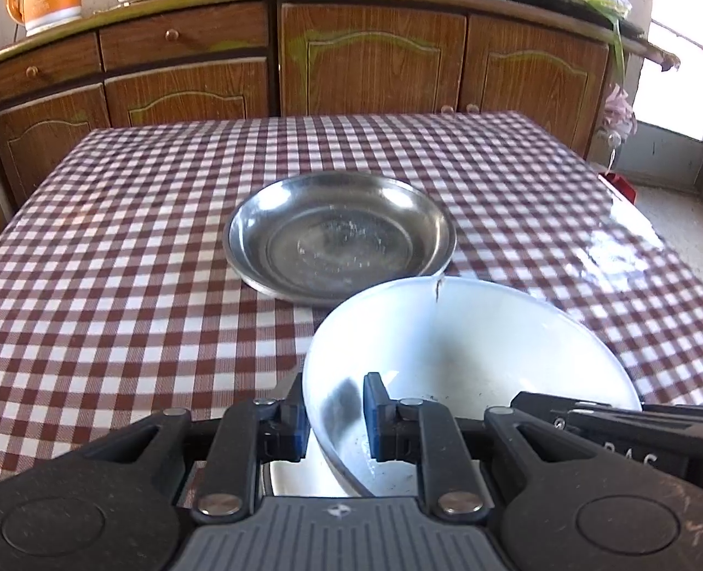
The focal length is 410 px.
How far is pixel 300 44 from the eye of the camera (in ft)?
2.229

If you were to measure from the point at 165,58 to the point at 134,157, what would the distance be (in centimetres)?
29.3

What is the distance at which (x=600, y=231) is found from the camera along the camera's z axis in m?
0.436

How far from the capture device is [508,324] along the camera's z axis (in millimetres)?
172

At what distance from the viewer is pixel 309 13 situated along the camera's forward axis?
64.0cm

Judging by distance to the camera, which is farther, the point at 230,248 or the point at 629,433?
the point at 230,248

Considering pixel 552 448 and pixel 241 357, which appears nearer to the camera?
pixel 552 448

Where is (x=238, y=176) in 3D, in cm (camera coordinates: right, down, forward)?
(-14.0, -13.7, 48.6)

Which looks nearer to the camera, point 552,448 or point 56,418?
point 552,448

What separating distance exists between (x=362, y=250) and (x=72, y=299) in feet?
0.921

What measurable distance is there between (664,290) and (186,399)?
48.1 cm

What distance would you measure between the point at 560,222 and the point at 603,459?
44.7 centimetres

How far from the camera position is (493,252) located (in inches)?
15.38

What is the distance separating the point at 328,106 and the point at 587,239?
563mm

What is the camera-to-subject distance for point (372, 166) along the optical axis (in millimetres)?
524

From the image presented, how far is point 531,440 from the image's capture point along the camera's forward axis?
82mm

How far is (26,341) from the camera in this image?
0.902ft

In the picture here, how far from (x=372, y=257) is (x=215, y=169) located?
0.885ft

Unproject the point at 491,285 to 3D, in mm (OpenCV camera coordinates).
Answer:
(62, 0, 173)

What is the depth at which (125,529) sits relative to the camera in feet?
0.156

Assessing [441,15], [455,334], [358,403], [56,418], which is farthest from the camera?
[441,15]

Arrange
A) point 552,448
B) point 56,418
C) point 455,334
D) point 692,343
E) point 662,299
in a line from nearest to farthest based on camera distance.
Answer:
point 552,448
point 455,334
point 56,418
point 692,343
point 662,299

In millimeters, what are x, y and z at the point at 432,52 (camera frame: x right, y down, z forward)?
(163, -461, 704)
